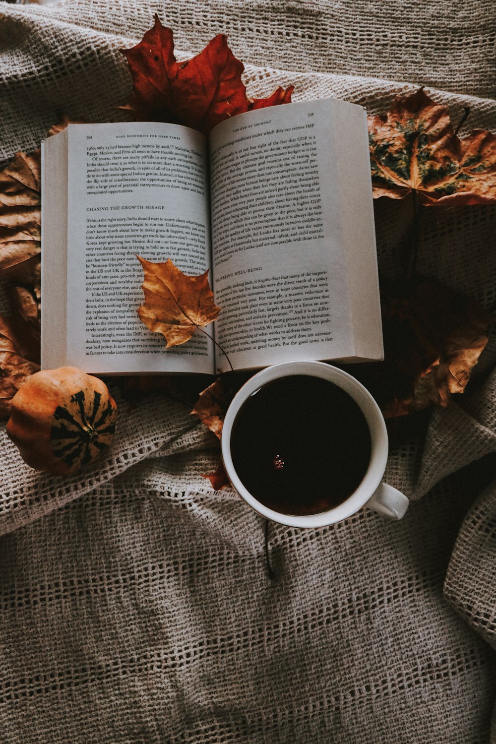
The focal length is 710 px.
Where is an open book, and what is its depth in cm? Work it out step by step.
Position in the image: (220, 223)
Opposite edges: (41, 253), (372, 223)
Size in the image = √((372 − 41)² + (253 − 223)²) = 332 px
Real size ≈ 24.9 cm
Depth = focal length × real size / size in the image = 710 × 24.9 / 332 = 53.2 cm
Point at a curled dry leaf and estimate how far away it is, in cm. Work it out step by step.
Position in the image: (188, 83)
Opposite edges: (130, 70), (289, 101)
Size in the image = √((289 − 130)² + (101 − 70)²) = 162 px
Real size ≈ 12.3 cm
Depth = focal length × real size / size in the image = 710 × 12.3 / 162 = 53.9 cm
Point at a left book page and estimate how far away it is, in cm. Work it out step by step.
Position in the image: (108, 236)
Opposite edges: (104, 372), (133, 122)
Size in the image = √((133 − 104)² + (372 − 122)²) = 252 px
Real size ≈ 19.1 cm
Depth = focal length × real size / size in the image = 710 × 19.1 / 252 = 53.8 cm
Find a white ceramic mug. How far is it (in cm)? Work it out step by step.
Position in the image: (378, 455)
Opposite edges: (250, 379), (400, 519)
Size in the image = √((400 − 250)² + (519 − 379)²) = 205 px
Real size ≈ 14.3 cm
Depth = focal length × real size / size in the image = 710 × 14.3 / 205 = 49.5 cm
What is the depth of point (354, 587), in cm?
57.1
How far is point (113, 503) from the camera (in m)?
0.565
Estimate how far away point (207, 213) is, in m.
0.560
